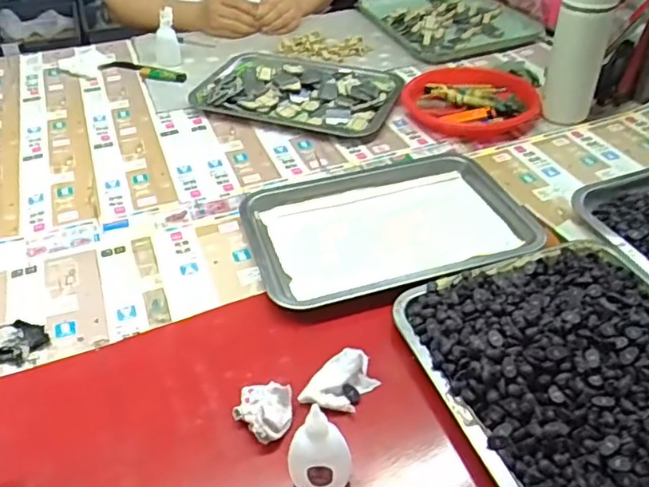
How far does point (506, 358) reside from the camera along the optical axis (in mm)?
489

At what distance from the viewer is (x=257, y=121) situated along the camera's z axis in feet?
2.954

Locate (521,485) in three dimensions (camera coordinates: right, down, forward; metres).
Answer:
(0.144, 0.177, 0.432)

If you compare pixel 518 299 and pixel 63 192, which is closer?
pixel 518 299

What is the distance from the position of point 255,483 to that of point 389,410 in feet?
0.415

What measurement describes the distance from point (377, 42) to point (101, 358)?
78.5 cm

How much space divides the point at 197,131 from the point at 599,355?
2.059ft

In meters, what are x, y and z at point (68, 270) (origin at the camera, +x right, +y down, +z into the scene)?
(-0.283, 0.030, 0.653)

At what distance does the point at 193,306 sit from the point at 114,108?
0.469 m

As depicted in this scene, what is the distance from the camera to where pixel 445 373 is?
0.501m

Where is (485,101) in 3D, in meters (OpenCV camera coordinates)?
(0.232, -0.204, 0.851)

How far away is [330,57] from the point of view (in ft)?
3.438

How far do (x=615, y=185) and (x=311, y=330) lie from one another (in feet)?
1.313

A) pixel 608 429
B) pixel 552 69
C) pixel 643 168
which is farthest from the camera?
pixel 552 69

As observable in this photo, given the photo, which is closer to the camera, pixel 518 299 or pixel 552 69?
pixel 518 299

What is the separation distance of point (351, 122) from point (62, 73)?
1.744 feet

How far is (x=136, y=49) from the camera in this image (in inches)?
42.82

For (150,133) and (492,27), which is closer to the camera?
(150,133)

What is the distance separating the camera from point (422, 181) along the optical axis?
0.751 meters

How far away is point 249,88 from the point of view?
0.931 meters

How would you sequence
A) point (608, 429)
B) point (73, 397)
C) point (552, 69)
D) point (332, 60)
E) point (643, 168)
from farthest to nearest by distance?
point (332, 60) → point (552, 69) → point (643, 168) → point (73, 397) → point (608, 429)

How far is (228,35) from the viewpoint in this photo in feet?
3.756

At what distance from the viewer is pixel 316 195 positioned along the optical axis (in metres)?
0.732
